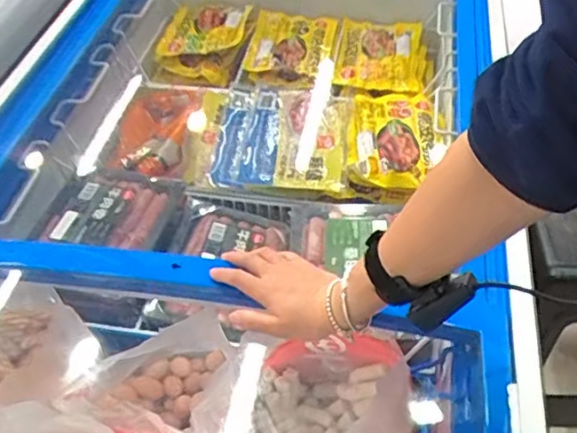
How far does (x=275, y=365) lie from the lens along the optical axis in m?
0.790

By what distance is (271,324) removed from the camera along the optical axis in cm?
61.0

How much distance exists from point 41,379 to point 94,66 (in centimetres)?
59.0

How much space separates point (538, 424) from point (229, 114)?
2.497 feet

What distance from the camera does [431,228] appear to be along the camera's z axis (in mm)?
507

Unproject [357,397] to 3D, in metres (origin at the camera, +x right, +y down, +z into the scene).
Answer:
(0.086, 0.227, 0.762)

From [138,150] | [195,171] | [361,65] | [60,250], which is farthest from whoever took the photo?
[361,65]

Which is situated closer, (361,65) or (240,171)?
(240,171)

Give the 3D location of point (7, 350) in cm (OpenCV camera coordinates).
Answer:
(-35.9, 17.1, 77.9)

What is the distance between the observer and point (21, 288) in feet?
2.479

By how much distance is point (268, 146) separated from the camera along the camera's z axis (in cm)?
107.4

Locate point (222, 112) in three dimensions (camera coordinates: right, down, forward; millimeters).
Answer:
(-124, -195, 1137)

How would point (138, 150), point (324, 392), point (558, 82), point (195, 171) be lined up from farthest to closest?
point (138, 150), point (195, 171), point (324, 392), point (558, 82)

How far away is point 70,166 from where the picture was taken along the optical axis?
94.9 centimetres

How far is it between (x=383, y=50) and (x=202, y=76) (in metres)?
0.400

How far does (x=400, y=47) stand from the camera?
1.325 m

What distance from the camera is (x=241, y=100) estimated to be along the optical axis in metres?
1.174

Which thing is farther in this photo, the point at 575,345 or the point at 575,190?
the point at 575,345

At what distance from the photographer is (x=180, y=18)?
140.1cm

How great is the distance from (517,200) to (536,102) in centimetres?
9.8

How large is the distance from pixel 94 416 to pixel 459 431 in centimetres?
39.3

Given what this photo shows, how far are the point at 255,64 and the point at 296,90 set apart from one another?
0.163m

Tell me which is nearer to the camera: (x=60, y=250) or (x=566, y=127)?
(x=566, y=127)
